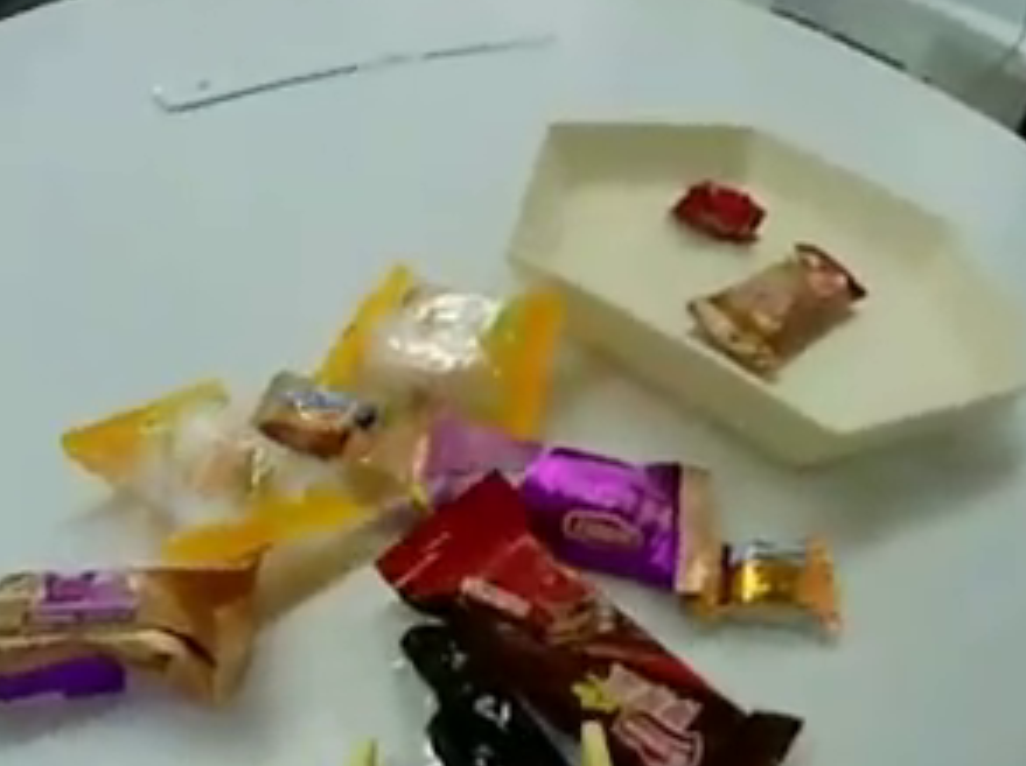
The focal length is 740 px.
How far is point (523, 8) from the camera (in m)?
0.571
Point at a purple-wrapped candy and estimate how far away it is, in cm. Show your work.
Location: (618, 519)
Edges: (415, 472), (720, 537)
Apparent size = sqrt((720 - 415)^2 + (537 - 472)^2) = 312 px
Physical size ≈ 7.9 cm
Distance from the camera = focal length * physical size / apparent size = 740 * 7.9 / 312 = 18.7 cm
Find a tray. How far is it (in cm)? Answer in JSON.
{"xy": [940, 344], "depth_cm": 25.4}
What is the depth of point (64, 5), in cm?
67.1
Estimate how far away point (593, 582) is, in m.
0.181
